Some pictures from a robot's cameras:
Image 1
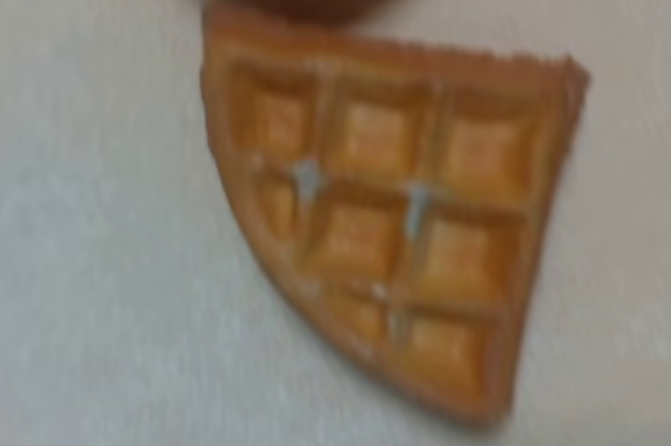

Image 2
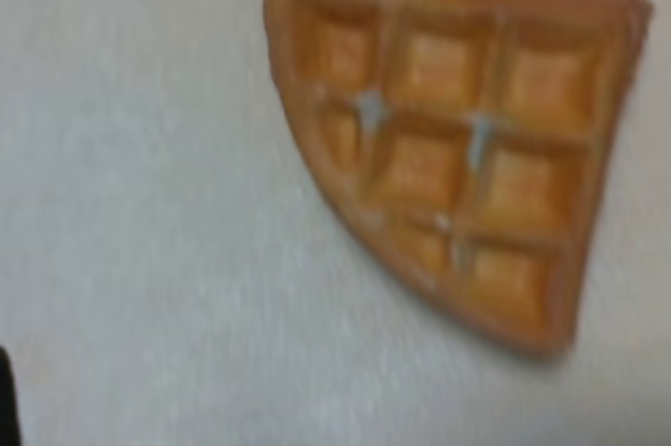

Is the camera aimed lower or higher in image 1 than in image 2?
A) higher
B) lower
A
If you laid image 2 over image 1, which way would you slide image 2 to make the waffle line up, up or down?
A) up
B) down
B
